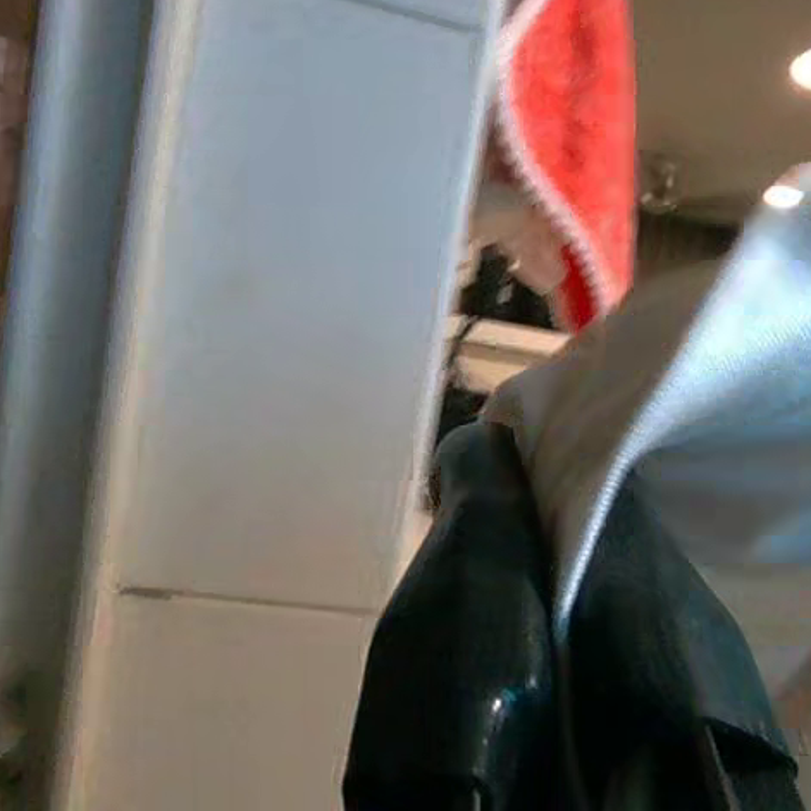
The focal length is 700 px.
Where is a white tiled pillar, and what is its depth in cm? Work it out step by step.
Position in the image: (314, 114)
Edge pixels: (113, 374), (427, 417)
Size in pixels = √((427 - 113)² + (417 - 374)²) = 317 px
True size ≈ 14.0 cm
Depth = focal length · true size / size in pixels = 700 · 14.0 / 317 = 30.9 cm
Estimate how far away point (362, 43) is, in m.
0.313
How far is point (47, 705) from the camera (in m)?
0.311
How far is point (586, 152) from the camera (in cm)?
41.4
